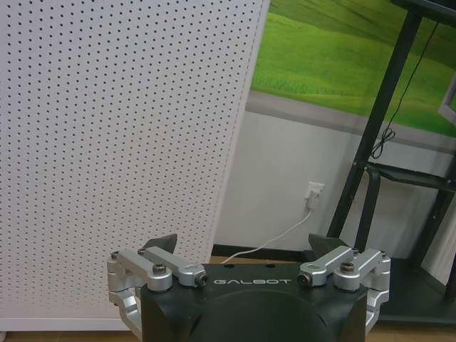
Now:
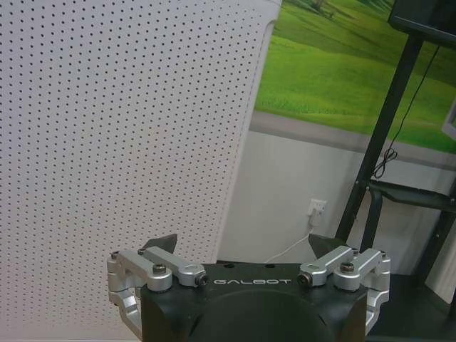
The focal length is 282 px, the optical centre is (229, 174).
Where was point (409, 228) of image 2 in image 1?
[405, 211]
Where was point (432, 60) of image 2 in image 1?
[429, 39]
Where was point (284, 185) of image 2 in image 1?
[282, 167]
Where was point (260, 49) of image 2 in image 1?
[259, 13]
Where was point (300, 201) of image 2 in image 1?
[297, 184]
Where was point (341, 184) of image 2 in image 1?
[339, 167]
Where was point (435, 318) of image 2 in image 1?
[431, 298]
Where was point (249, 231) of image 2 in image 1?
[246, 214]
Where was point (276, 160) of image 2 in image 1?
[273, 142]
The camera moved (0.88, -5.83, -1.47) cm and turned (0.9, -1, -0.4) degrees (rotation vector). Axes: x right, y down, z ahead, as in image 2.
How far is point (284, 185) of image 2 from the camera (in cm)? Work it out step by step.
In image 1: (282, 167)
Lens distortion: small
With the camera's turn undone = (282, 167) rotated by (-0.9, 1, 0.4) degrees = (287, 172)
Parallax in y = 172 - 185 = -13 px
Pixels from centre = 172 - 174 = -2 px
Depth = (focal length · move down - pixels from centre · move ahead) / parallax = (282 · (-5.83) - (-2) · (-1.47)) / (-13) = (-1644.06 - 2.94) / (-13) = -1647 / (-13) = 126.7 cm
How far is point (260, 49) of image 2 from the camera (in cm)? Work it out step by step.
In image 1: (259, 13)
Lens distortion: small
With the camera's turn undone = (259, 13) rotated by (-0.9, 1, 0.4) degrees = (265, 19)
Parallax in y = 19 - 49 = -30 px
Pixels from centre = 19 - 174 = -155 px
Depth = (focal length · move down - pixels from centre · move ahead) / parallax = (282 · (-5.83) - (-155) · (-1.47)) / (-30) = (-1644.06 - 227.85) / (-30) = -1871.91 / (-30) = 62.4 cm
